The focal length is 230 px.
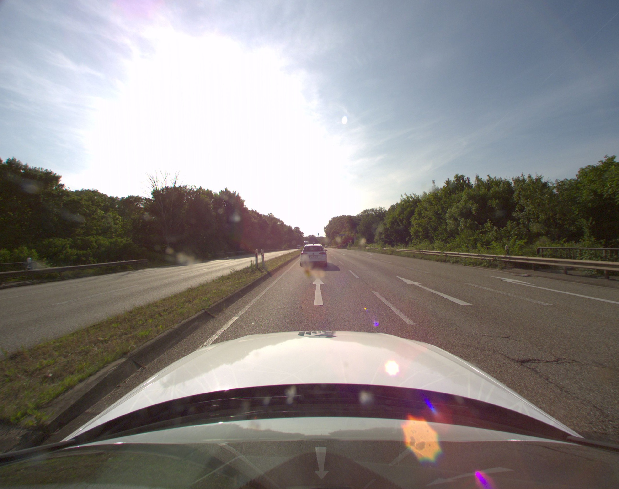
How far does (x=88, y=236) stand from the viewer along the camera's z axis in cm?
2306

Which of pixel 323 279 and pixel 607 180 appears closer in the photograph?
pixel 323 279

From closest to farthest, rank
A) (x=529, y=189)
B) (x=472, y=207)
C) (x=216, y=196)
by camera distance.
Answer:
(x=529, y=189)
(x=472, y=207)
(x=216, y=196)

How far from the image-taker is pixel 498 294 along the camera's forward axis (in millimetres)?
6596

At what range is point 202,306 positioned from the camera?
16.7 feet

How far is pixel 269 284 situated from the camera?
29.3 ft

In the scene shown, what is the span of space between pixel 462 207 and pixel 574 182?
654 centimetres

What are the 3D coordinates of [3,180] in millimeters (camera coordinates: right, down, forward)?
(-26425, -5275, 19717)

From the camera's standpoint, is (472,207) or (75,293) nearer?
(75,293)

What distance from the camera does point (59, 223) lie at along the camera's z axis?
20678 millimetres

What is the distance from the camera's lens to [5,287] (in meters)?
11.4

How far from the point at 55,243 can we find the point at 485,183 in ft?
118

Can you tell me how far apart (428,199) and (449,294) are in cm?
2403

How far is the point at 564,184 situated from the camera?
14576 mm

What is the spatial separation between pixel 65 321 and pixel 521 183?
22.9m

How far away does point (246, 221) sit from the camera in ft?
166

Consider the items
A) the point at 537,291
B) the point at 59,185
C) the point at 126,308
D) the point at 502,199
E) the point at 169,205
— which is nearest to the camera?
the point at 126,308

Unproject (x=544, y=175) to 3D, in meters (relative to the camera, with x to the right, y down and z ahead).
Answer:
(17.82, -5.17, 17.88)

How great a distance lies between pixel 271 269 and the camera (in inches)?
488

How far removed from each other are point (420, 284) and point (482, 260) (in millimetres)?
8155

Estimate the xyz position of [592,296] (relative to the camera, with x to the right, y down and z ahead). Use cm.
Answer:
(740, 141, 616)

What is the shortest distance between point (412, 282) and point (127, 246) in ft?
84.0

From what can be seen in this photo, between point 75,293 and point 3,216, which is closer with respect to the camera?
point 75,293
